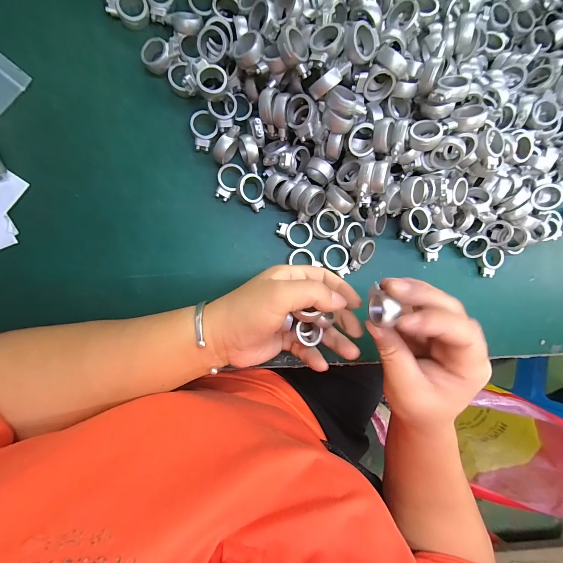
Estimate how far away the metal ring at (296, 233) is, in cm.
26.4
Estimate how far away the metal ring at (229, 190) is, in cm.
25.2
